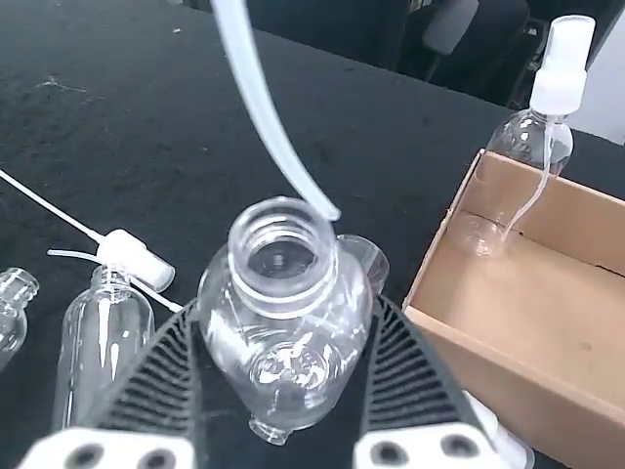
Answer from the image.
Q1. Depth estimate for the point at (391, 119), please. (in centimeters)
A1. 36.8 cm from the camera.

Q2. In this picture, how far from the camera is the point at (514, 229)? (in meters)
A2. About 0.291 m.

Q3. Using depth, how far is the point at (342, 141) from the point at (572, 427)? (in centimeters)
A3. approx 23.7 cm

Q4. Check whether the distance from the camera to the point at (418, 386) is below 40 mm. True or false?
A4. False

